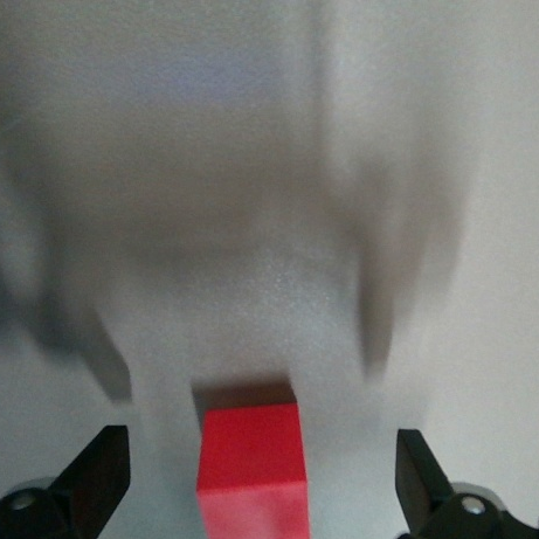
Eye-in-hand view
1. I need to know whether the red cube at pixel (250, 490) is less than 0.01 meters from the hand's fingertips.
No.
